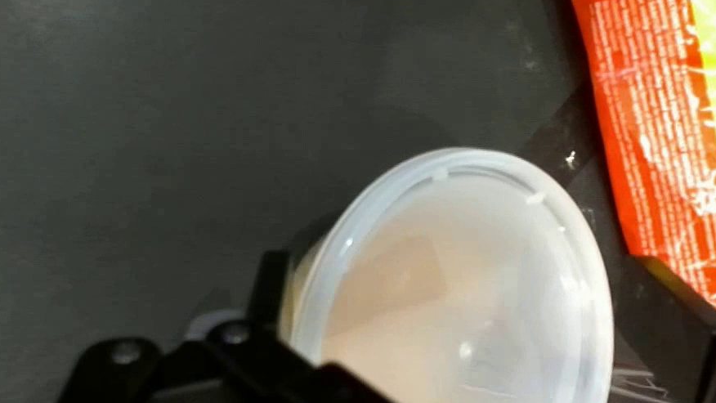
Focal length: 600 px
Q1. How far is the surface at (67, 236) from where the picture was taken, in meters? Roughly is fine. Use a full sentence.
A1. In this image, the depth of the surface at (67, 236) is roughly 0.16 meters.

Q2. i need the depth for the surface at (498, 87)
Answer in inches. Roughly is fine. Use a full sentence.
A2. The range from the camera to the surface at (498, 87) is 10 inches.

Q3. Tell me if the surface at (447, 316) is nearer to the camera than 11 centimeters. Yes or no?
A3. no

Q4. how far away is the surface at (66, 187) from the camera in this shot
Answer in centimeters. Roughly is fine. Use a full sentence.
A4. The estimated depth of the surface at (66, 187) from the camera is 16 centimeters.

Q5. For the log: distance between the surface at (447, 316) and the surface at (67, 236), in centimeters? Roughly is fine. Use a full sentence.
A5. Going straight from the surface at (447, 316) to the surface at (67, 236) covers 12 centimeters.

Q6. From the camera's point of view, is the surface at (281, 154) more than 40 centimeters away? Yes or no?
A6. no

